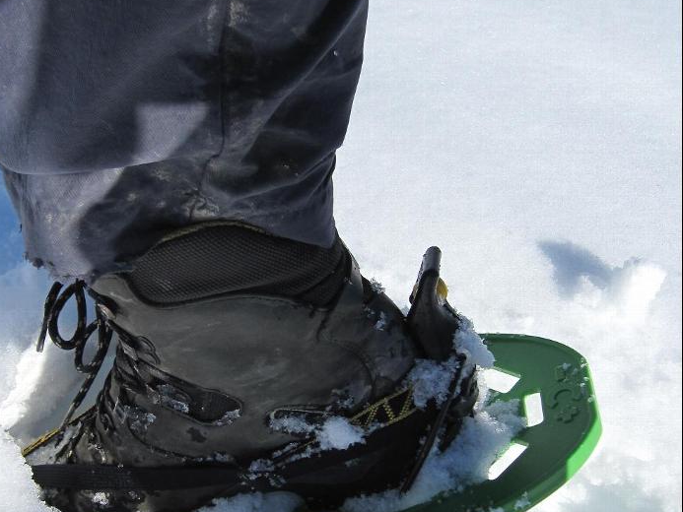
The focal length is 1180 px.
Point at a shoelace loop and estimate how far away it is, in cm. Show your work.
Pixel: (73, 343)
Edge pixels: (64, 449), (75, 280)
Apparent span = sqrt((75 - 64)**2 + (449 - 280)**2) = 169 px
True span ~ 9.4 cm
Distance from the camera = focal length * true span / apparent span = 1180 * 9.4 / 169 = 65.6 cm
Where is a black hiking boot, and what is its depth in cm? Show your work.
Pixel: (252, 379)
Edge pixels: (29, 449), (456, 349)
Apparent span = sqrt((456 - 29)**2 + (449 - 349)**2) = 439 px
True span ~ 23.5 cm
Distance from the camera = focal length * true span / apparent span = 1180 * 23.5 / 439 = 63.2 cm
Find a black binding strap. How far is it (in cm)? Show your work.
Pixel: (133, 477)
Edge pixels: (34, 475), (244, 477)
Apparent span = sqrt((244 - 34)**2 + (477 - 475)**2) = 210 px
True span ~ 11.6 cm
Distance from the camera = focal length * true span / apparent span = 1180 * 11.6 / 210 = 65.2 cm
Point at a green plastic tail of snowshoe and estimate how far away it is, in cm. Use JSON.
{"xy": [476, 500], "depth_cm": 62.5}
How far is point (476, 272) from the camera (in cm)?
78.7
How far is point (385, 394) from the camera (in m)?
0.639
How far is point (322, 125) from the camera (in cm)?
51.2
